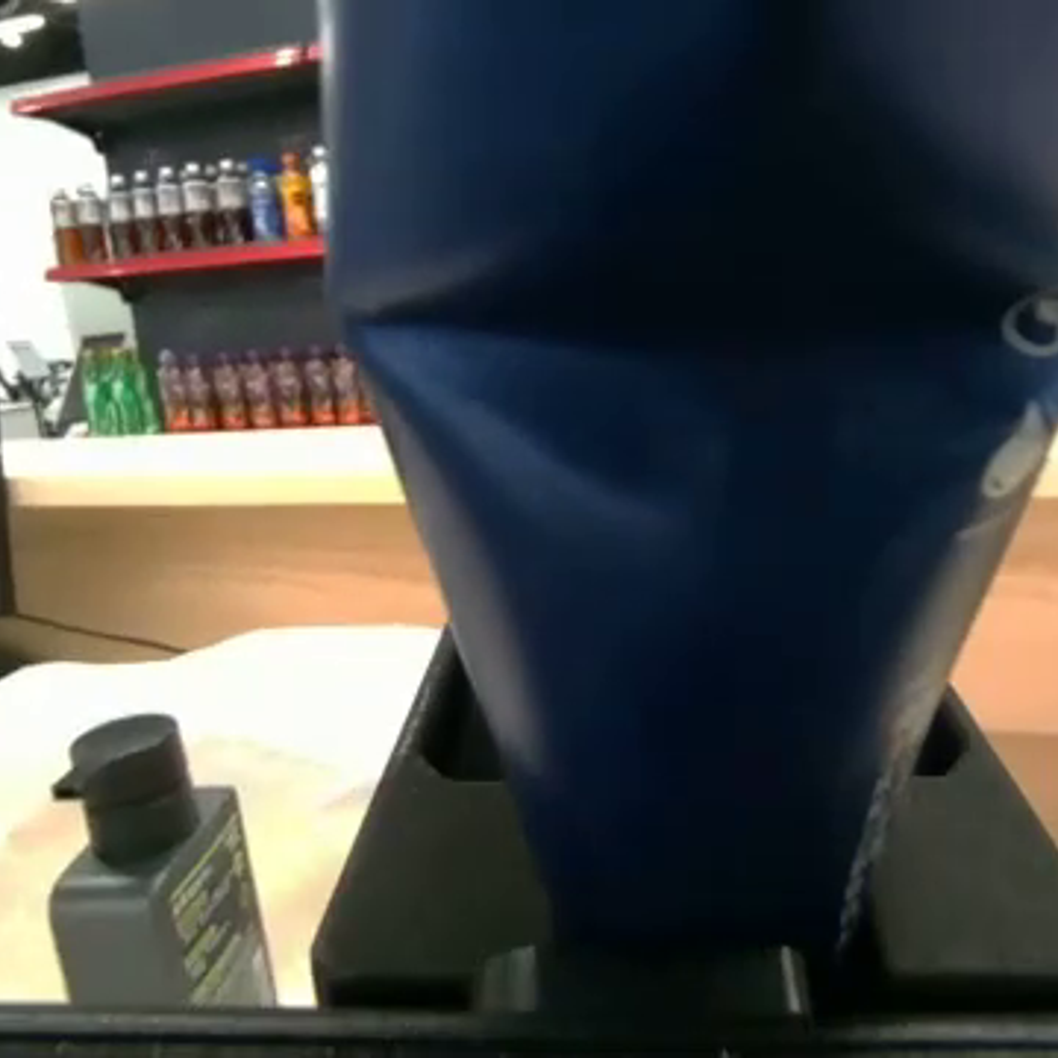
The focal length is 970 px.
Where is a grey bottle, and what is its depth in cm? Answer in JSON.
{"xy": [160, 897], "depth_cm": 27.1}
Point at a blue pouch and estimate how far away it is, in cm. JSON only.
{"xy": [742, 442], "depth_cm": 4.7}
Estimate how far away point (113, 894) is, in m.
0.269
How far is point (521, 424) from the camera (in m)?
0.049
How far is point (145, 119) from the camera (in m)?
2.097
